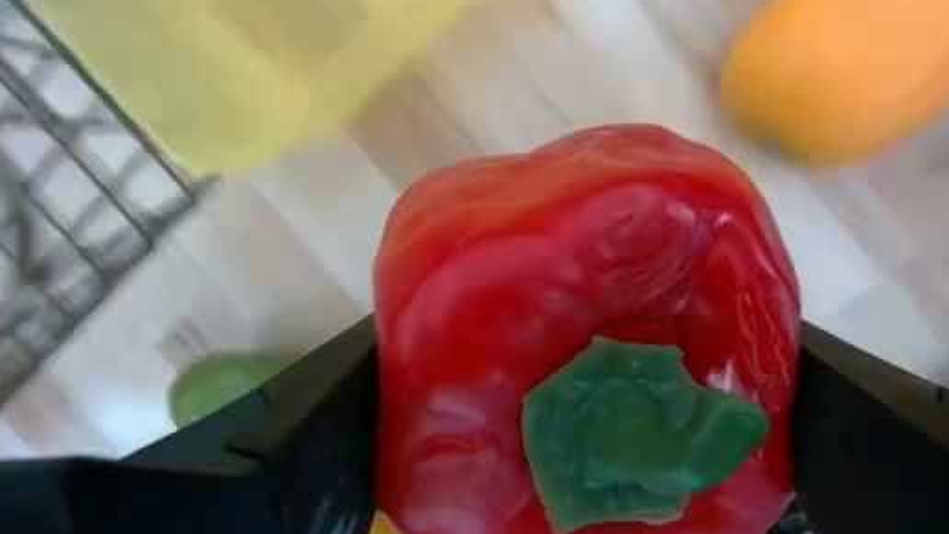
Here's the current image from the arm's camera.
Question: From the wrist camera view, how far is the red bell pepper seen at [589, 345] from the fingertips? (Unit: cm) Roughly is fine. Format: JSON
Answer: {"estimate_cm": 3}

